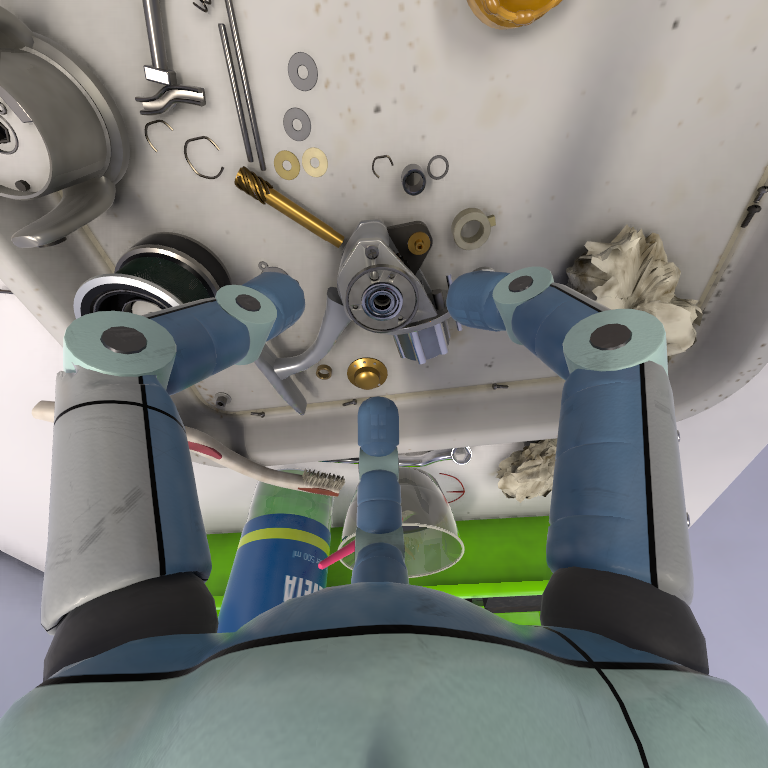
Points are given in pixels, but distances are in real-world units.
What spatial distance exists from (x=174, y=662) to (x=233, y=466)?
0.202 meters

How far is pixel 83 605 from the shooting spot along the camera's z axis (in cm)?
4.5

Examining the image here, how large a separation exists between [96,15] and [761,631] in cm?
90.6

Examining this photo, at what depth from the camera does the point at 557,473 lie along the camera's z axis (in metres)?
0.063

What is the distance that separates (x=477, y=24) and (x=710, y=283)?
16.4cm

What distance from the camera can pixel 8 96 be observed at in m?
0.101

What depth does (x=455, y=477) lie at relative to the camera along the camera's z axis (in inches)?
11.68

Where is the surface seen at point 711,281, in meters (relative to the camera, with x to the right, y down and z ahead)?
(0.165, -0.052, 0.181)

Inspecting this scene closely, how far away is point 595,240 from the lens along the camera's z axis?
164mm

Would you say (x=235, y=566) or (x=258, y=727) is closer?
(x=258, y=727)

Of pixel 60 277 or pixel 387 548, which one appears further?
pixel 60 277

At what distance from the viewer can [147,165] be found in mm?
142

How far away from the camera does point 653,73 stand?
0.126 m

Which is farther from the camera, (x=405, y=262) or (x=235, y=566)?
(x=235, y=566)

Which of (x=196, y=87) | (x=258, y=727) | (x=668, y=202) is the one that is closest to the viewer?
(x=258, y=727)

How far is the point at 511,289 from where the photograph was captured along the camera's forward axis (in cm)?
10.0

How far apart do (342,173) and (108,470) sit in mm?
136

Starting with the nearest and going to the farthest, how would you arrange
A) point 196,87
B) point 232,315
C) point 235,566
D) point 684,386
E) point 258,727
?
point 258,727 → point 232,315 → point 196,87 → point 684,386 → point 235,566

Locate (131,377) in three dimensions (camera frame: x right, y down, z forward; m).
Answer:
(-0.046, -0.001, 0.065)

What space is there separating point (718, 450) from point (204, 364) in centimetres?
36.5

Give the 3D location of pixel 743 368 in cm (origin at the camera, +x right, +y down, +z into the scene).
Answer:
(19.1, -0.8, 19.0)

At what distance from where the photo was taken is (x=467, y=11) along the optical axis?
0.115 m

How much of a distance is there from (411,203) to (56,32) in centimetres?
12.9
